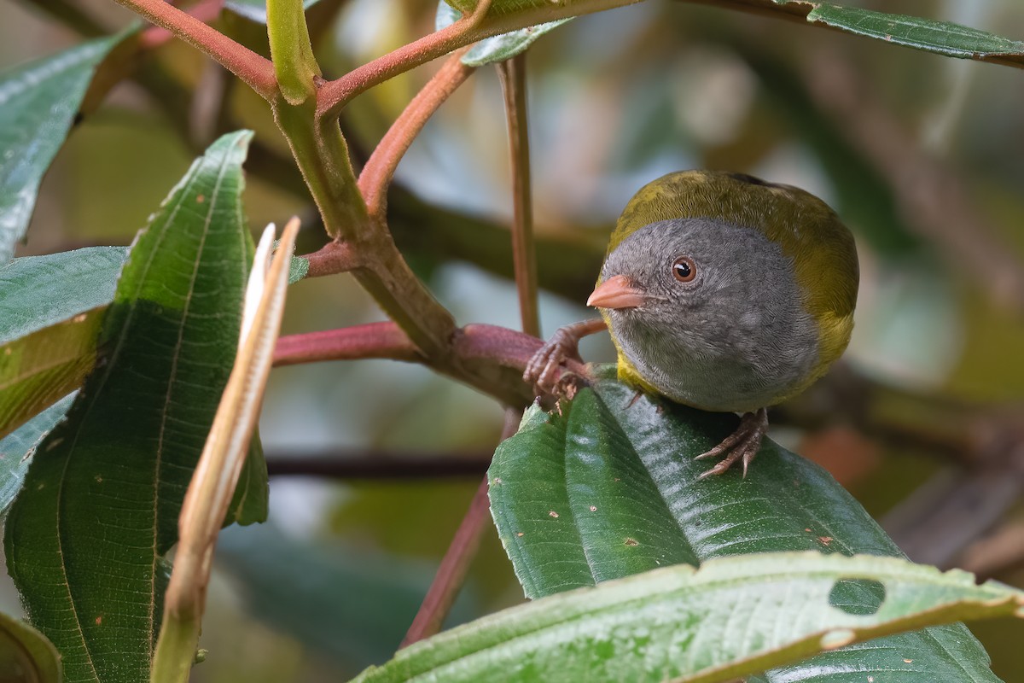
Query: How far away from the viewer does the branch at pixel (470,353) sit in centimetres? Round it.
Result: 25
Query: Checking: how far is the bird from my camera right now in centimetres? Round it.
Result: 30
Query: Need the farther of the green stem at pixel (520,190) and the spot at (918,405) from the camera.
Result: spot at (918,405)
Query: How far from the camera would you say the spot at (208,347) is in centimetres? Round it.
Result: 20
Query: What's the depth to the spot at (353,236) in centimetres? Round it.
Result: 22
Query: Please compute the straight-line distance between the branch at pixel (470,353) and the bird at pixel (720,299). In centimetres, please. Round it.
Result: 7
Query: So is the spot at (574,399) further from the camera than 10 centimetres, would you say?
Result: yes
